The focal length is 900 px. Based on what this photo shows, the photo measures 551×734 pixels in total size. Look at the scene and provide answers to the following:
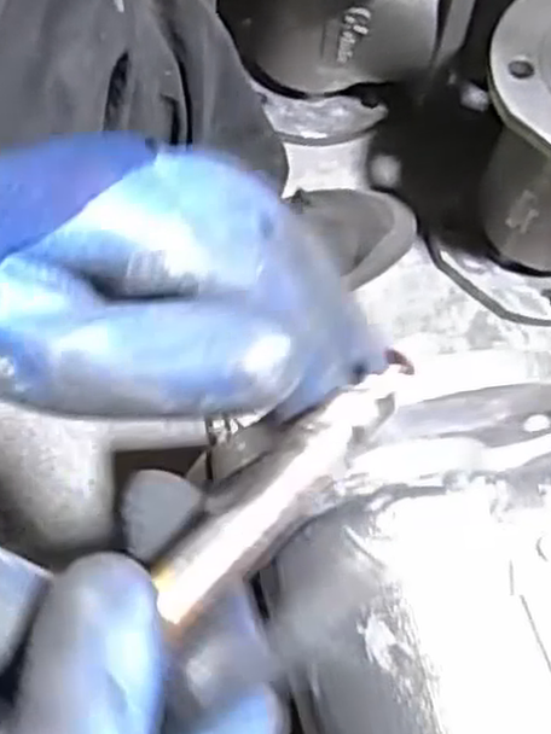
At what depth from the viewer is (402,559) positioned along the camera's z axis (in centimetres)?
31.7

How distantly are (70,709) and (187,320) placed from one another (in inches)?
3.57

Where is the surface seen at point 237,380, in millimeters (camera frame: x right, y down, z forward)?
(-9, 3, 208)

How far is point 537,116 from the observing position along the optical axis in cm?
60.5

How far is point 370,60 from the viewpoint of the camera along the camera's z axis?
0.767 m

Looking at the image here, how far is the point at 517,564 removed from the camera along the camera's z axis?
0.316 metres

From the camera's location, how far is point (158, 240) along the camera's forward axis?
21.8cm

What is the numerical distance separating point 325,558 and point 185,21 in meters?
0.276

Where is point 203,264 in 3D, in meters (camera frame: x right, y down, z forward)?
(-0.018, -0.025, 0.222)

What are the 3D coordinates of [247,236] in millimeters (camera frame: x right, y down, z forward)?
(-8, -34, 233)

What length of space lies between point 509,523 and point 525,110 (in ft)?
1.201

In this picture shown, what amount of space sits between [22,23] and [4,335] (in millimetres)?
177

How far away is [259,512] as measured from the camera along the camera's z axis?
21.4cm

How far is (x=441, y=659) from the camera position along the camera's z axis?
0.993ft

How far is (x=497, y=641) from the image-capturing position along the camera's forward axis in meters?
0.303

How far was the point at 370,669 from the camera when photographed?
311 mm
